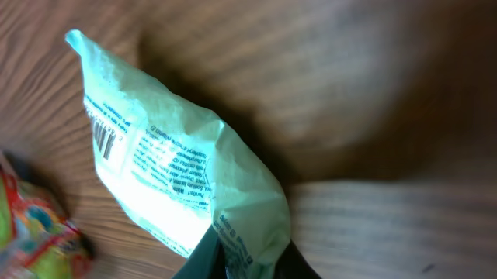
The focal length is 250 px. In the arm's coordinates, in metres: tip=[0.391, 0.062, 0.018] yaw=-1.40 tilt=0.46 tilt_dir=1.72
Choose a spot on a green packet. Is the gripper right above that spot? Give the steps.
Green packet: at (190, 182)
Spot straight below the gripper: (271, 193)
Error right in the picture ≈ -0.020 m
Error up in the picture ≈ 0.018 m
Picture right, in the arm's axes = (cos(yaw), sin(yaw)) = (cos(-1.40), sin(-1.40)) = (0.170, -0.985)
Picture up, in the arm's axes = (-sin(yaw), cos(yaw)) = (0.985, 0.170)
Move = error right × picture right + error up × picture up = -0.020 × (0.170, -0.985) + 0.018 × (0.985, 0.170) = (0.014, 0.023) m
Goal = tip + move = (0.391, 0.062) + (0.014, 0.023) = (0.405, 0.085) m
Distance to move = √(0.014² + 0.023²) = 0.027 m
Lined up (within 0.02 m)? 0.027 ≥ 0.02, so no
